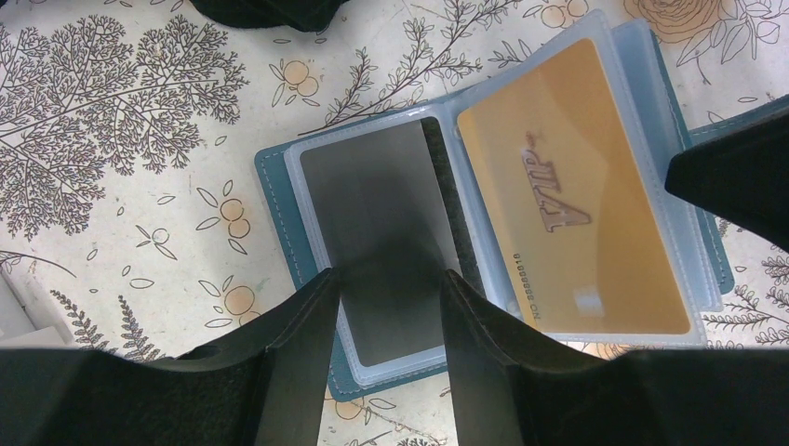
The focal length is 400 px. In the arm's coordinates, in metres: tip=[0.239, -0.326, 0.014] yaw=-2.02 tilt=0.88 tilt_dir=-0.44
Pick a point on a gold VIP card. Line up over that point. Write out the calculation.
Gold VIP card: at (568, 186)
Where the gripper would land: (390, 276)
Offset right in the picture ≈ 0.054 m
Offset up in the picture ≈ 0.031 m
Picture right, in the arm's axes = (cos(yaw), sin(yaw)) = (cos(-2.02), sin(-2.02)) = (-0.434, -0.901)
Picture up, in the arm's axes = (-sin(yaw), cos(yaw)) = (0.901, -0.434)
Move = offset right · picture right + offset up · picture up = 0.054 · (-0.434, -0.901) + 0.031 · (0.901, -0.434) = (0.004, -0.062) m
Target = tip + move = (0.239, -0.326) + (0.004, -0.062) = (0.243, -0.388) m
Distance to move = √(0.004² + (-0.062)²) = 0.062 m
Already lined up (within 0.02 m)? 0.062 ≥ 0.02, so no
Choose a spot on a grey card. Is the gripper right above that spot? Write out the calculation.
Grey card: at (372, 195)
Where the gripper would land: (390, 276)
Offset right in the picture ≈ -0.007 m
Offset up in the picture ≈ 0.031 m
Picture right, in the arm's axes = (cos(yaw), sin(yaw)) = (cos(-2.02), sin(-2.02)) = (-0.434, -0.901)
Picture up, in the arm's axes = (-sin(yaw), cos(yaw)) = (0.901, -0.434)
Move = offset right · picture right + offset up · picture up = -0.007 · (-0.434, -0.901) + 0.031 · (0.901, -0.434) = (0.031, -0.007) m
Target = tip + move = (0.239, -0.326) + (0.031, -0.007) = (0.270, -0.333) m
Distance to move = √(0.031² + (-0.007)²) = 0.032 m
Lined up (within 0.02 m)? 0.032 ≥ 0.02, so no
